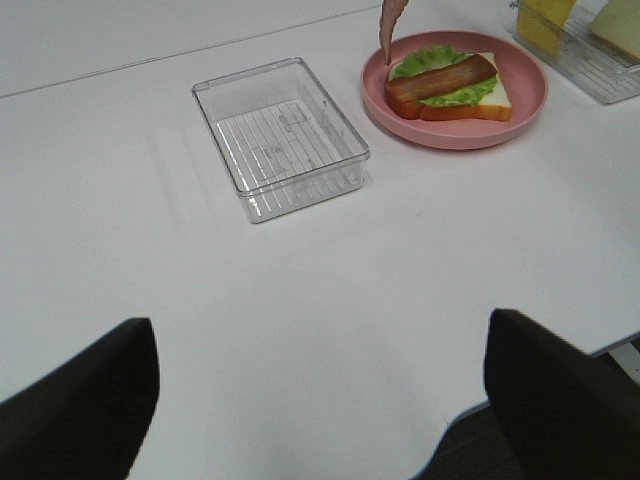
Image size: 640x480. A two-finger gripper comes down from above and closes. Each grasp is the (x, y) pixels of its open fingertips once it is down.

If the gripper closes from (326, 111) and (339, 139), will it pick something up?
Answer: No

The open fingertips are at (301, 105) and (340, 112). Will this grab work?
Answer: No

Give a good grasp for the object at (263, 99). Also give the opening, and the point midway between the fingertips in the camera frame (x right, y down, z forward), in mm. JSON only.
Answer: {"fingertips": [[303, 116], [340, 105]], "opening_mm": 46, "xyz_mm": [4, -122, 559]}

